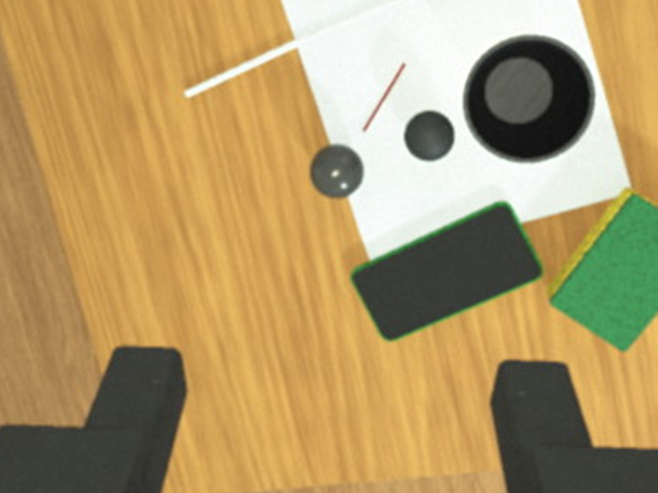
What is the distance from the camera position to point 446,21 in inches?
19.22

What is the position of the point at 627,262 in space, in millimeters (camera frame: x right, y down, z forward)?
(211, 11, 479)

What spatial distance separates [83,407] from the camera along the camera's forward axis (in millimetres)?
1808

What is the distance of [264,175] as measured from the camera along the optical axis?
1.815 feet

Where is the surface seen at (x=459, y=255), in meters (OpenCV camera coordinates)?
(0.101, 0.006, 0.527)

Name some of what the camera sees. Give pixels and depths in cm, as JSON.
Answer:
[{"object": "ball", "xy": [429, 136], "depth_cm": 47.6}, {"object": "cup", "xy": [528, 98], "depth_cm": 48.7}, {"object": "sponge", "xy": [627, 270], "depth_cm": 48.1}, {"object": "phone", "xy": [448, 272], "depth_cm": 53.2}]

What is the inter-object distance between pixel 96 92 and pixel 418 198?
286mm

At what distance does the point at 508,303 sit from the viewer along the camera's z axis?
1.767 feet

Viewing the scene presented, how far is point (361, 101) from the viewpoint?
518 millimetres

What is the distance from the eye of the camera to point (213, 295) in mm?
594

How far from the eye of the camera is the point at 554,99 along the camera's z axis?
47.2 centimetres

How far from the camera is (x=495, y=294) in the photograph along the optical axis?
0.53 m
